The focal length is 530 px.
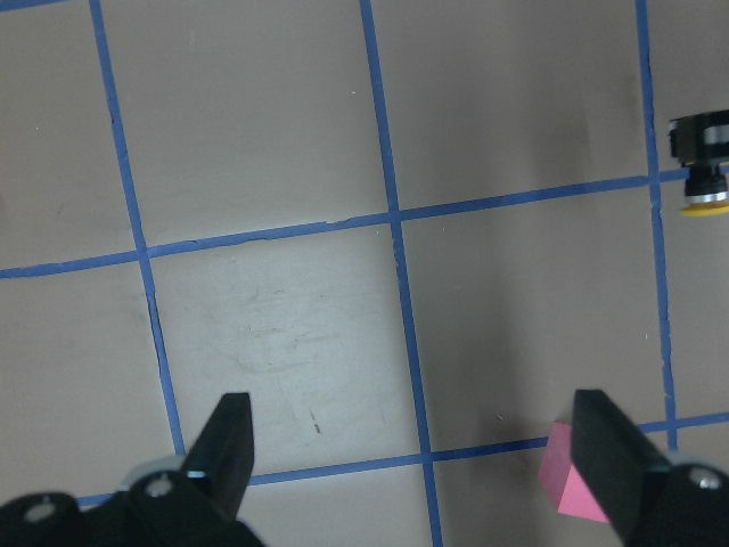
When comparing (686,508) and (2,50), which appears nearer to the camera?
(686,508)

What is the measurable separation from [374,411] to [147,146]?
0.33m

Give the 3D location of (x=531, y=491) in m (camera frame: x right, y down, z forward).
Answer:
(0.155, 0.216, 0.524)

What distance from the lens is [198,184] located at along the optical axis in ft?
1.60

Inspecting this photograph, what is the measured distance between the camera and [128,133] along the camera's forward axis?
1.584 ft

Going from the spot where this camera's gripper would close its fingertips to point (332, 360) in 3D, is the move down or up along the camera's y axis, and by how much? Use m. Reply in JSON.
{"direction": "down", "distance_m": 0.046}

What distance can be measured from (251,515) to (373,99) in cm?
41.8

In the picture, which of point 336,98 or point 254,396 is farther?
point 254,396

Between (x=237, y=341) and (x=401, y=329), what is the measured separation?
156 millimetres

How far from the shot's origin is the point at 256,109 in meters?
0.48

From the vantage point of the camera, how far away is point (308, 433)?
20.40 inches

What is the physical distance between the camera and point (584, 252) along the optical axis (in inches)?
19.46

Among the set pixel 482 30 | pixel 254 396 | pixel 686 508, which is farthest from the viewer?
pixel 254 396

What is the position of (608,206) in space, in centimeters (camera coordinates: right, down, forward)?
(21.6, -6.0, 48.9)

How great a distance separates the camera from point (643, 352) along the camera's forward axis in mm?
506

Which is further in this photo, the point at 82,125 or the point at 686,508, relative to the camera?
the point at 82,125

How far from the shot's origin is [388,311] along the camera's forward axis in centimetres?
50.3

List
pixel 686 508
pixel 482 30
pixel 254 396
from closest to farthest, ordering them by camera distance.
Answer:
pixel 686 508 < pixel 482 30 < pixel 254 396

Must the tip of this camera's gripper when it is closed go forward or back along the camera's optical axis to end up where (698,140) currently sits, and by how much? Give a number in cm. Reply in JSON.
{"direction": "forward", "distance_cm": 18.6}

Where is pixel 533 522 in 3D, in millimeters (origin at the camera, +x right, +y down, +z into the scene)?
(159, 249, 528)

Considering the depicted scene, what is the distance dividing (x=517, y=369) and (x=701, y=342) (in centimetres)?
17.5

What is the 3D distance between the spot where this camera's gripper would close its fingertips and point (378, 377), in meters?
0.36

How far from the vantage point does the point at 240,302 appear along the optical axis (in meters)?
0.50

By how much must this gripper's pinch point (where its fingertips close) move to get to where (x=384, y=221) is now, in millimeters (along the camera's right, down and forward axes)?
(-1, -85, 333)

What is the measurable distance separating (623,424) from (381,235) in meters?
0.38

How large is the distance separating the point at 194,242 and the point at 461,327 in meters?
0.26

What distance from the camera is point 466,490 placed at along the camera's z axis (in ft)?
1.72
